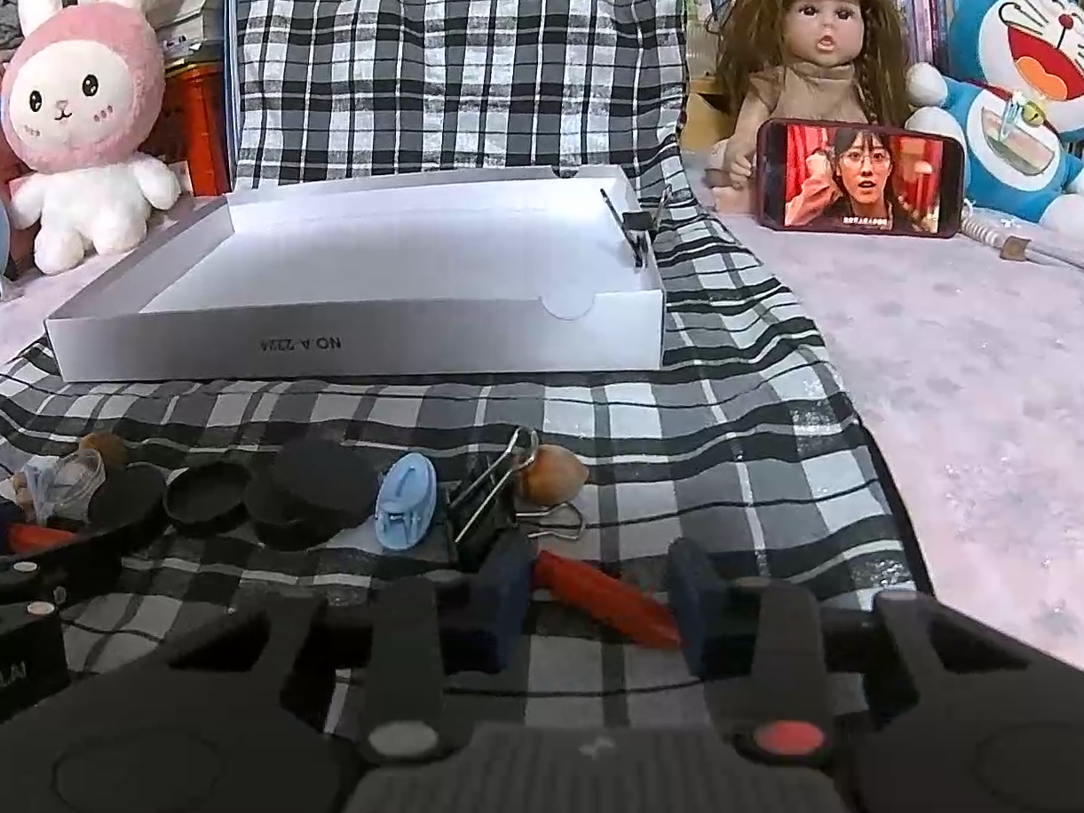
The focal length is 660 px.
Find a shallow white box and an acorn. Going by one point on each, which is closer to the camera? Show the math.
Shallow white box: pixel (485, 270), depth ≈ 35.3 cm
Acorn: pixel (554, 479), depth ≈ 19.4 cm
Depths: 19.4 < 35.3
Closer to the camera: acorn
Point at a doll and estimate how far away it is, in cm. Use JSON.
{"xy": [811, 37], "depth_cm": 44.0}
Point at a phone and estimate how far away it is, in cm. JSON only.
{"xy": [820, 173], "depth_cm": 43.5}
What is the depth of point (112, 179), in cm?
44.5
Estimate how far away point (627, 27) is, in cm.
50.4
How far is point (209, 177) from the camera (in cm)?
54.3
